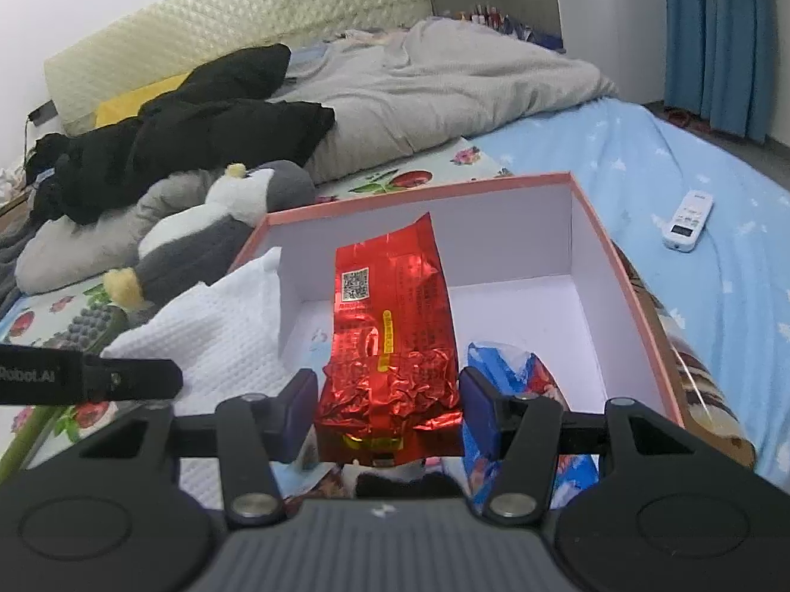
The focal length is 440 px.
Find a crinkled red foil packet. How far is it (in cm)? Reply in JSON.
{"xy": [389, 408], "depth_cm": 14.1}
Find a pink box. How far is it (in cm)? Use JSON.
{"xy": [535, 276], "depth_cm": 43.6}
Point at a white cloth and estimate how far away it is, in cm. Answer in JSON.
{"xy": [218, 332], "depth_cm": 21.6}
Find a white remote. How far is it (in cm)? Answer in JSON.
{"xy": [683, 230], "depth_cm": 41.8}
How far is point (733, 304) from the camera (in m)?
0.326
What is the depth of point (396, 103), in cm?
73.9
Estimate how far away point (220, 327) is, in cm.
21.9
